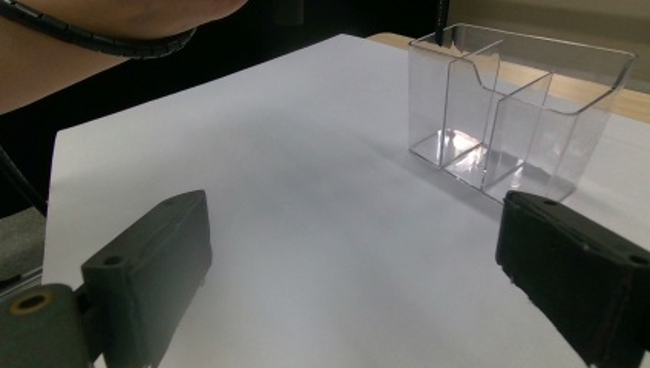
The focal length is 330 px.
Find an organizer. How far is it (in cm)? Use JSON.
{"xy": [500, 105], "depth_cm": 20.9}
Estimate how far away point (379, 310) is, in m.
0.200
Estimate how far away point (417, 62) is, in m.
0.254
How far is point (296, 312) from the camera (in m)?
0.207
